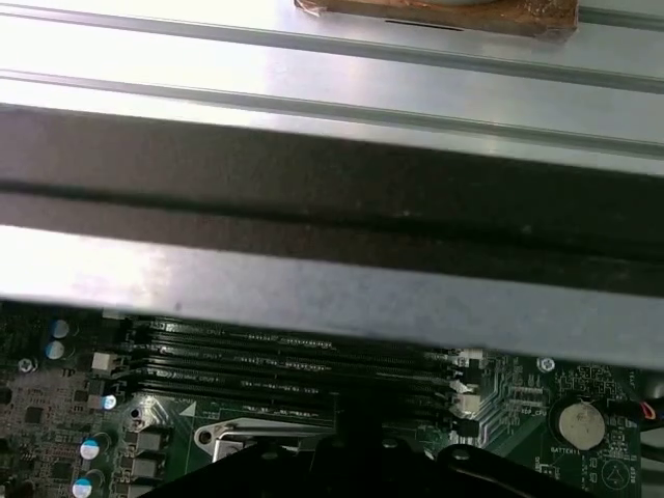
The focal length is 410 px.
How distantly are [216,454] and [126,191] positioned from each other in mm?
163

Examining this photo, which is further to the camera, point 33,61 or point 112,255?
point 33,61

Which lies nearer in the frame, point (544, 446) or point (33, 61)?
point (544, 446)

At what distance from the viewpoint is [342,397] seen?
0.178 m

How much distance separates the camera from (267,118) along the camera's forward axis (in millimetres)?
224

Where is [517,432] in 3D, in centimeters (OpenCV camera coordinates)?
(8.2, 7.8, 17.9)

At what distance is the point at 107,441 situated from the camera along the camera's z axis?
6.82 inches

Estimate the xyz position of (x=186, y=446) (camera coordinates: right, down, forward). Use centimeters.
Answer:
(-6.1, 8.3, 17.5)

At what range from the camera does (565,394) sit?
182 mm

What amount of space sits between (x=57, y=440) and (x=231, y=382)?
0.078 meters

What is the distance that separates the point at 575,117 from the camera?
0.226 meters

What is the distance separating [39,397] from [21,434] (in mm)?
16

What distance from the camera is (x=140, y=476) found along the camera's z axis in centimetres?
17.0

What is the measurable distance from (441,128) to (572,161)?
0.244 ft

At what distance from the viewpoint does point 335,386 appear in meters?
0.178

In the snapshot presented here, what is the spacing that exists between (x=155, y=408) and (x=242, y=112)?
0.154 m

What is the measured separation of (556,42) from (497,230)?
255mm

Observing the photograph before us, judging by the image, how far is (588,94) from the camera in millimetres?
228

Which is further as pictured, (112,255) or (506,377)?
(506,377)

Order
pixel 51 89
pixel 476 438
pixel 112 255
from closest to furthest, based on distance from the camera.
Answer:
pixel 112 255, pixel 476 438, pixel 51 89

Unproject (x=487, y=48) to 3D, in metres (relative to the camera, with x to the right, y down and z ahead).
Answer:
(0.089, -0.116, 0.232)

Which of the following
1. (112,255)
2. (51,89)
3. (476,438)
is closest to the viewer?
(112,255)

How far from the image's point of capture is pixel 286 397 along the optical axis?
0.583 feet
